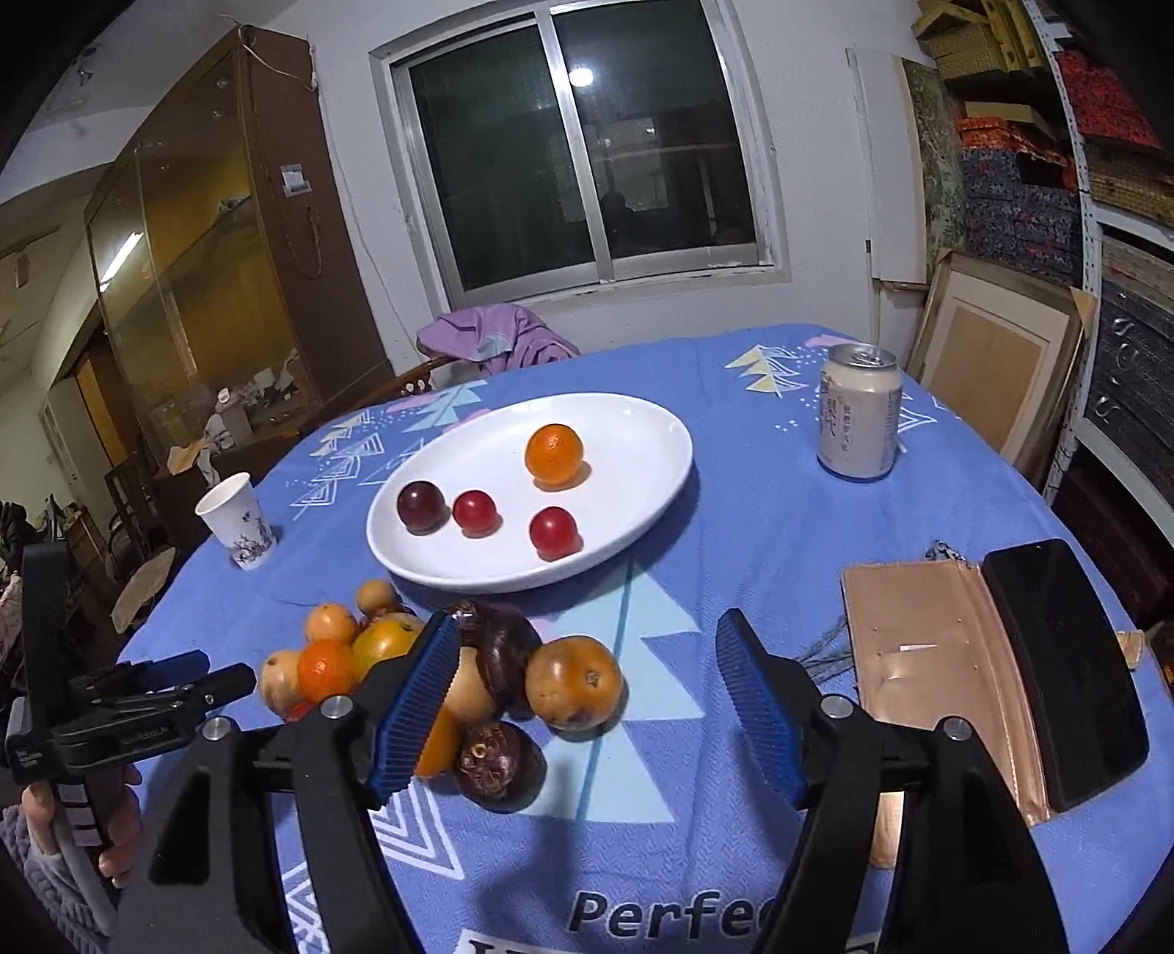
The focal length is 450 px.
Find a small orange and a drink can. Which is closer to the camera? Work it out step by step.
Small orange: pixel (552, 448), depth: about 34.6 cm
Drink can: pixel (858, 379), depth: about 25.7 cm
Depths: 25.7 < 34.6
Answer: drink can
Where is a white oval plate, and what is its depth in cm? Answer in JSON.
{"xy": [637, 452], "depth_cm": 36.7}
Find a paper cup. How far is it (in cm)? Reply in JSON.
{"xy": [230, 511], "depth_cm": 33.5}
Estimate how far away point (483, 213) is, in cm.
129.8
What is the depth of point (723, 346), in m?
0.564
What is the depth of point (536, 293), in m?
1.437
